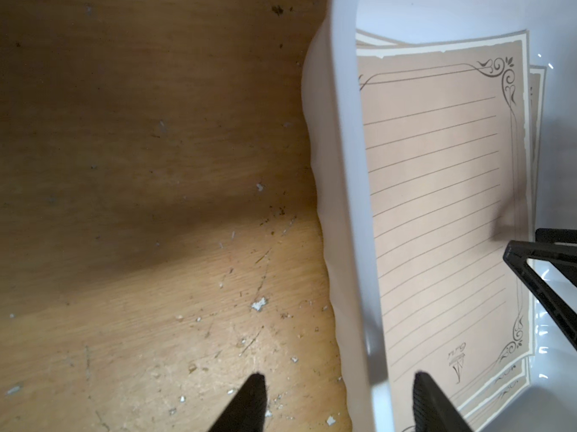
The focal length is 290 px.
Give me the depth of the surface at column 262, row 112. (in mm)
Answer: 141mm
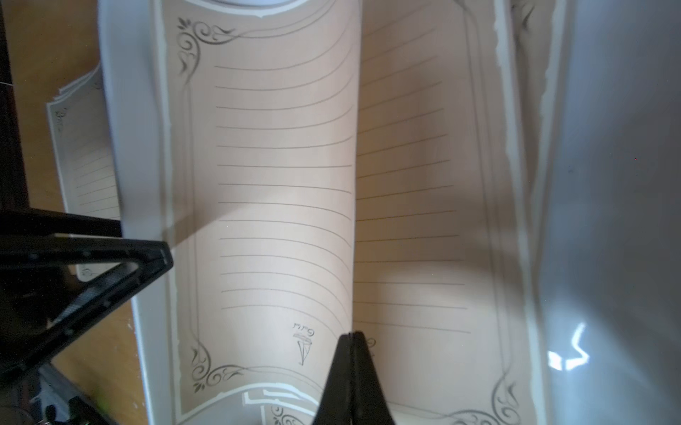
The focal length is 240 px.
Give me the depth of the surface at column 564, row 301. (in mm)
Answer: 99mm
